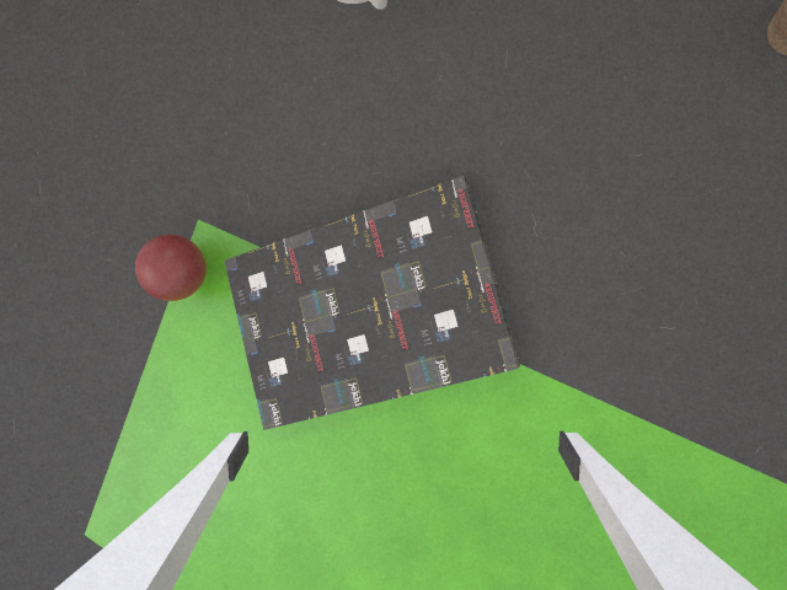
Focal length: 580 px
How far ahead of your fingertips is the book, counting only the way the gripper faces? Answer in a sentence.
The forward offset of the book from the gripper's fingertips along the gripper's pointing direction is 26.6 cm.
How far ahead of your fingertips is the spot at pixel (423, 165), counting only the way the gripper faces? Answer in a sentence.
The forward offset of the spot at pixel (423, 165) from the gripper's fingertips along the gripper's pointing direction is 29.4 cm.
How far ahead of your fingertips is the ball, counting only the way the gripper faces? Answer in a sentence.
The forward offset of the ball from the gripper's fingertips along the gripper's pointing direction is 28.6 cm.
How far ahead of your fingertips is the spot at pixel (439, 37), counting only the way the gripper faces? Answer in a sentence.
The forward offset of the spot at pixel (439, 37) from the gripper's fingertips along the gripper's pointing direction is 31.4 cm.
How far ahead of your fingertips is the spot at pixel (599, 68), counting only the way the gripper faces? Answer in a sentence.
The forward offset of the spot at pixel (599, 68) from the gripper's fingertips along the gripper's pointing direction is 27.1 cm.
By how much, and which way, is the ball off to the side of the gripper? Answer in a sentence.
Taken left-right from the claw, the ball is located 18.0 cm left.
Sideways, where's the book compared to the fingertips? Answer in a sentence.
The arm's lateral step to align the jaws with the book is 2.3 cm left.
